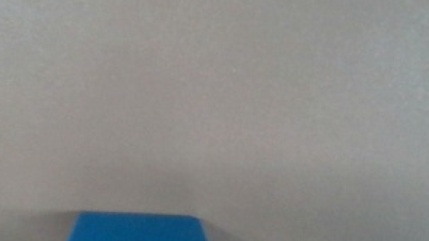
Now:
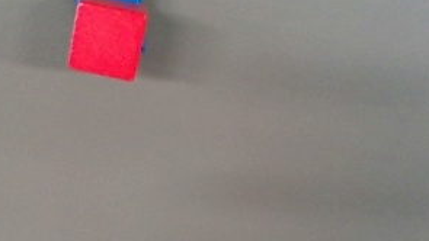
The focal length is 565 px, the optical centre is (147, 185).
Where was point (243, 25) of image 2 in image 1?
out of view
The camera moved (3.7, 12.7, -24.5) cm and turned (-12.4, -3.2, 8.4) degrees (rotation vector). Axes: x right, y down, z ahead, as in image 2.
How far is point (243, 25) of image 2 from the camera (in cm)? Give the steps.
In image 1: out of view, so can't triangulate
Depth ~ 48.4 cm
